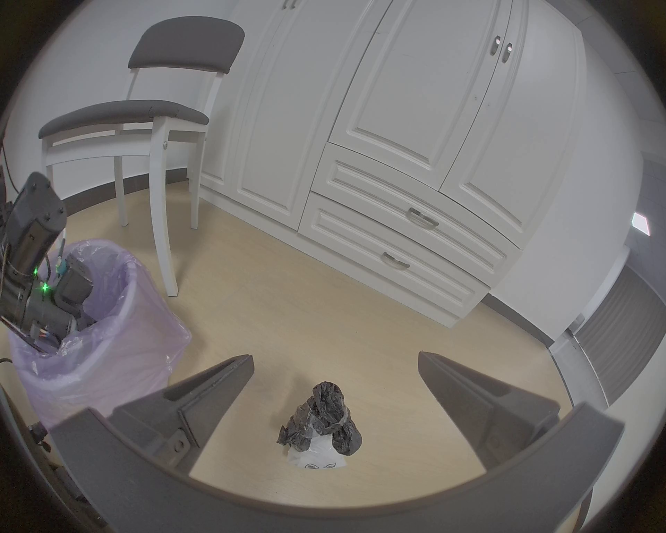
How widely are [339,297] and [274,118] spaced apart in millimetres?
712

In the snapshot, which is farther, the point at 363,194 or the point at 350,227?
the point at 350,227

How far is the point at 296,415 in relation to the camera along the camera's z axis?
0.231 m

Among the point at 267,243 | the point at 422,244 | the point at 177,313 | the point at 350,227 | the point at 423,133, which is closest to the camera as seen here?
the point at 177,313

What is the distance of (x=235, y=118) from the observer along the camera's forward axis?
0.569 m

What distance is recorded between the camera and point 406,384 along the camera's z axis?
1.404 ft

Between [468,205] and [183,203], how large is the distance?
1253 mm

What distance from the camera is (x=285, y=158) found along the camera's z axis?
1.971 ft

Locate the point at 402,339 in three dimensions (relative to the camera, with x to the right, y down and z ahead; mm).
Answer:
(237, 249, 567)

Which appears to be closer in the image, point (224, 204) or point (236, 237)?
point (236, 237)

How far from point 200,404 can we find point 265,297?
1.618ft

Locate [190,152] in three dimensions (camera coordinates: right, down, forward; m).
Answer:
(-0.786, -0.627, 0.712)

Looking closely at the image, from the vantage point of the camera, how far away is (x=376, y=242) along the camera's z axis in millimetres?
641

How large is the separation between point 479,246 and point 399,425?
0.599m

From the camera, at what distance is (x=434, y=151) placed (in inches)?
17.65

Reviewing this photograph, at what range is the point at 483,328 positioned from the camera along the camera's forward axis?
83.5 centimetres

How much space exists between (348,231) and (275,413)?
1.928ft

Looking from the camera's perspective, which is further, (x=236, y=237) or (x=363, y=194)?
(x=236, y=237)

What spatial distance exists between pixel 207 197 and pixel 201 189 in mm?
67

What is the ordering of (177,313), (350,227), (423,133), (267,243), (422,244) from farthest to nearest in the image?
1. (267,243)
2. (350,227)
3. (422,244)
4. (423,133)
5. (177,313)

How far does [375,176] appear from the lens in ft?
1.751

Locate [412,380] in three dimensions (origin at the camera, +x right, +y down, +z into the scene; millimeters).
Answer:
(231, 331, 444)

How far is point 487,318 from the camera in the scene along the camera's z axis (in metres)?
0.957
